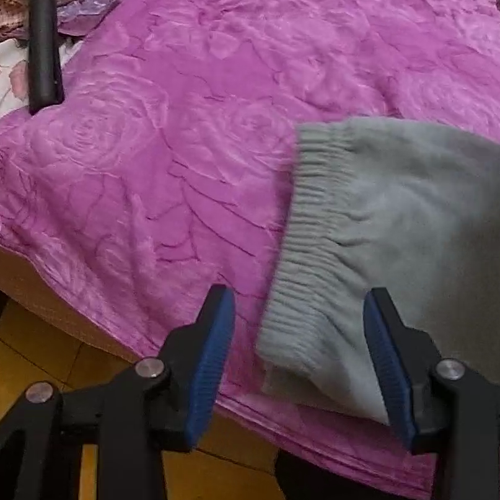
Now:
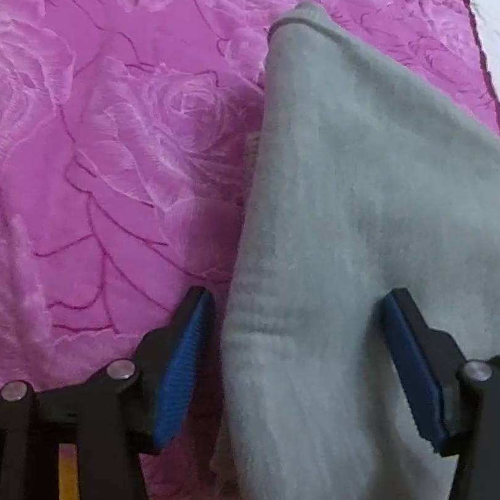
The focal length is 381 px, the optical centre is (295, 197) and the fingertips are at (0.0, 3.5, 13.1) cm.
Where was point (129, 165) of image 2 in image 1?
[209, 158]
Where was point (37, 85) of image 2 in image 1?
[142, 116]
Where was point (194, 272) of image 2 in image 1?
[255, 222]
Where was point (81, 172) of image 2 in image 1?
[177, 166]
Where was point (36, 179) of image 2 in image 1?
[147, 172]
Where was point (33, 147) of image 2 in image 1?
[144, 154]
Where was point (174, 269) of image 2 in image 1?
[240, 219]
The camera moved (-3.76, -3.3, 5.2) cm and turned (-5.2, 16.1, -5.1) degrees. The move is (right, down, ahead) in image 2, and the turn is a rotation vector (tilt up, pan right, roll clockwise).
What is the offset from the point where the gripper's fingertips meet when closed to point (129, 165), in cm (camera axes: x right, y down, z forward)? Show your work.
Match in image 1: (209, 158)
Lens distortion: large, but it mostly cancels out here
With the camera's turn undone = (209, 158) rotated by (5.2, -16.1, 5.1) degrees = (89, 102)
Shift in y = 102 − 165 = -63 px
Pixels from centre = 102 − 197 = -95 px
Depth = (focal length × move down − pixels from centre × move ahead) ÷ shift = (381 × (-3.3) − (-95) × 5.2) ÷ (-63) = (-1257.3 − (-494)) ÷ (-63) = -763.3 ÷ (-63) = 12.1 cm
Right of the camera ≈ -5.7 cm
Down from the camera ≈ -1.1 cm
Offset = (right, down, depth) − fingertips = (-5.7, -1.1, 12.1) − (0.0, 3.5, 13.1) = (-5.7, -4.6, -1.0) cm
Between the fingers? no
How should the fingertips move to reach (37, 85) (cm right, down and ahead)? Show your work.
Match in image 1: (142, 116)
Lens distortion: too large to triangulate
Estimated depth ≈ 12.8 cm
Right of the camera ≈ -10.9 cm
Down from the camera ≈ -4.7 cm
Offset = (right, down, depth) − fingertips = (-10.9, -4.7, 12.8) − (0.0, 3.5, 13.1) = (-10.9, -8.2, -0.3) cm
Between the fingers? no
